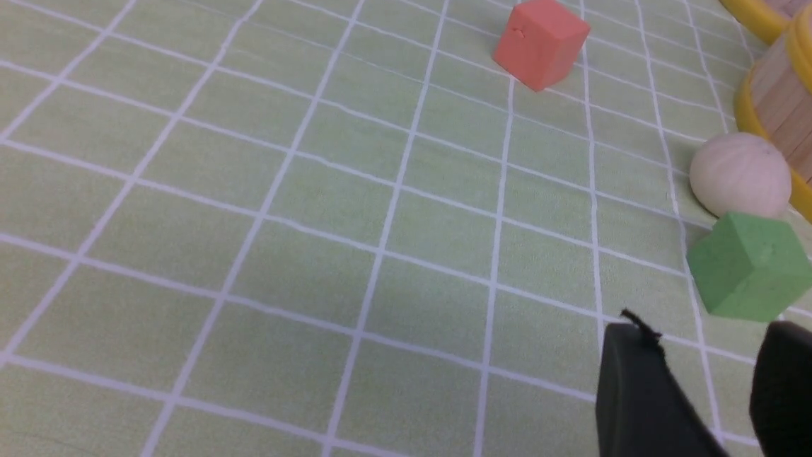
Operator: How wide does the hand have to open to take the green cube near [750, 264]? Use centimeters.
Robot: Roughly 5.3 centimeters.
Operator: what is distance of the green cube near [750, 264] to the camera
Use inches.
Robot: Roughly 10.6 inches.
